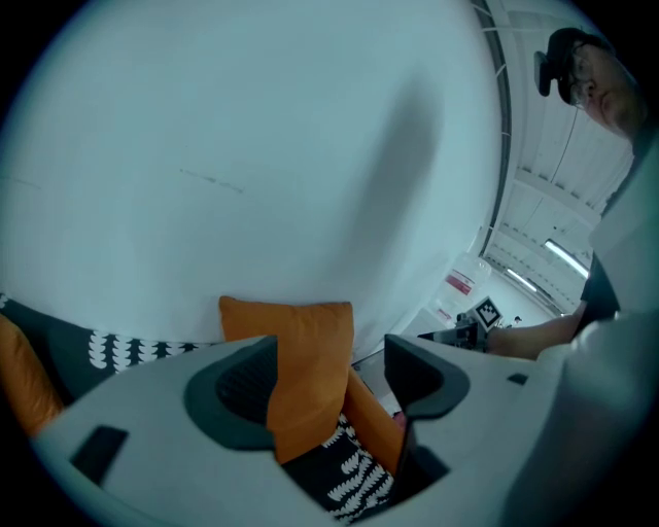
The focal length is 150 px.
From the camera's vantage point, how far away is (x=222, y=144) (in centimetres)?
15.5

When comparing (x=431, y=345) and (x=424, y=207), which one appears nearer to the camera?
(x=431, y=345)

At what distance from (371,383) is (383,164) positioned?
1.481m

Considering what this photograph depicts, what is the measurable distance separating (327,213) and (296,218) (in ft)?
0.226

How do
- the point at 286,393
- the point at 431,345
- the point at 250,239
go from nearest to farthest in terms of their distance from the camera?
the point at 431,345, the point at 250,239, the point at 286,393

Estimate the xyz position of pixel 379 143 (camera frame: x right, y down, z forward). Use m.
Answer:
(0.106, -0.258, 0.279)

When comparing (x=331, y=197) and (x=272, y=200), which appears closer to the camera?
(x=272, y=200)

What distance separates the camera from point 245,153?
179 millimetres

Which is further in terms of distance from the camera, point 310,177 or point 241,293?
point 241,293

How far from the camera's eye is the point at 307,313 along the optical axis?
0.374 metres

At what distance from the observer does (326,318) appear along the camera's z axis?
40.6cm

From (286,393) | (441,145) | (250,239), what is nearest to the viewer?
(250,239)

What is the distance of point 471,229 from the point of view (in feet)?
4.003

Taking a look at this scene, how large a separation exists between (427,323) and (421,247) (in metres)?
0.571

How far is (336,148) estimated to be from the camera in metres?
0.243

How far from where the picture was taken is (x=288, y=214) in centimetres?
26.5

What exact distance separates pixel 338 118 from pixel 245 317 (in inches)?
15.89

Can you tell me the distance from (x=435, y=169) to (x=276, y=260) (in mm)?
580

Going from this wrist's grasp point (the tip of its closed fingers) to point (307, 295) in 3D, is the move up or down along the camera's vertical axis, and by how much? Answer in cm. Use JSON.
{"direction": "down", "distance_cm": 3.5}

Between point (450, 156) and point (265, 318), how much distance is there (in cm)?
80.9

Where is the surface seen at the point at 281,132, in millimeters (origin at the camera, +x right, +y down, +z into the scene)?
(-73, -195, 186)

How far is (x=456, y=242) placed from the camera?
1.062 m

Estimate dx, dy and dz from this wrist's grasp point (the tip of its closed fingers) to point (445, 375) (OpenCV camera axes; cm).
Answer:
(3.3, -1.4, -7.0)

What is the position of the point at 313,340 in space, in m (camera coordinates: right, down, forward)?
(-0.040, 0.189, 0.352)

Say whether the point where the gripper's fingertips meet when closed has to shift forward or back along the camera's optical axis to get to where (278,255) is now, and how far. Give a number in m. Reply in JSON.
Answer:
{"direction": "forward", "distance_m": 0.186}

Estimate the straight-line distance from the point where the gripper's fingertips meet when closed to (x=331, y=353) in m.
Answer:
0.330

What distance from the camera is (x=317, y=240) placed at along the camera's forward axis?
32.8 cm
